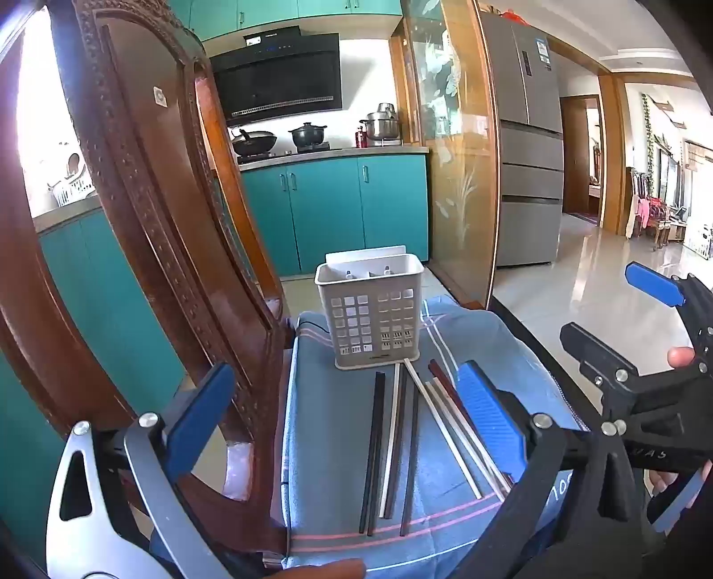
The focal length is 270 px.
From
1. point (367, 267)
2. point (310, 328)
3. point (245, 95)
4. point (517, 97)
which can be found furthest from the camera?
point (245, 95)

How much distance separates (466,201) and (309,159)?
89.6 centimetres

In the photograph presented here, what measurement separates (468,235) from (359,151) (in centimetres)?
78.4

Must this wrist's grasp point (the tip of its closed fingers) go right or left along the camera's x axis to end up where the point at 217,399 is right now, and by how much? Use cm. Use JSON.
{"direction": "left", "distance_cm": 4.9}

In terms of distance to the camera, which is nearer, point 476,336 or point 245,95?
point 476,336

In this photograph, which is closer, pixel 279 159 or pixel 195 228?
pixel 195 228

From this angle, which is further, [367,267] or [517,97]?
[517,97]

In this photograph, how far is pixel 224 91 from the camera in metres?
1.412

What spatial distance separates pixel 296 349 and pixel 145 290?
31.0 centimetres

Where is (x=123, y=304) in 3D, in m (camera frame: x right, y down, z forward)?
(-0.685, 0.054, 0.638)

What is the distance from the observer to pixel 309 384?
14.53 inches

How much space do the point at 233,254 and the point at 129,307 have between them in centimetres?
67.4

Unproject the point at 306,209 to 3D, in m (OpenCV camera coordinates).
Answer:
(-0.232, -0.464, 1.578)

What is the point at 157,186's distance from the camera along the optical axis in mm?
168

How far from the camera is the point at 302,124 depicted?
5.740 feet

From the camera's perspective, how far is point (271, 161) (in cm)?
143.7

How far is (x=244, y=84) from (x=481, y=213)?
1.713m

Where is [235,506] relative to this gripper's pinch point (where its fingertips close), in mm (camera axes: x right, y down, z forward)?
(-79, 124, 7)

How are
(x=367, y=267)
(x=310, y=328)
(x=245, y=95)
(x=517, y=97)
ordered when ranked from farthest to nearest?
(x=245, y=95)
(x=517, y=97)
(x=310, y=328)
(x=367, y=267)

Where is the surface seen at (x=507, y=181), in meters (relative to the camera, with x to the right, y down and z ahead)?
(1.009, -0.656, 1.397)

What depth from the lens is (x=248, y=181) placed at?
4.836 ft

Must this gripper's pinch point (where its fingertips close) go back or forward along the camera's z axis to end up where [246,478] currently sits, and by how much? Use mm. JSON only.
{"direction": "forward", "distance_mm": 42}

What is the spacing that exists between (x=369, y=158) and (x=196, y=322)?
1.523 meters

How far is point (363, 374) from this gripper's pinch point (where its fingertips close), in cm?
29.2

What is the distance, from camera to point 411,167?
1.511 meters

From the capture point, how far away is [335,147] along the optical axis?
6.098 feet

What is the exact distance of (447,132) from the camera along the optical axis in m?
1.197
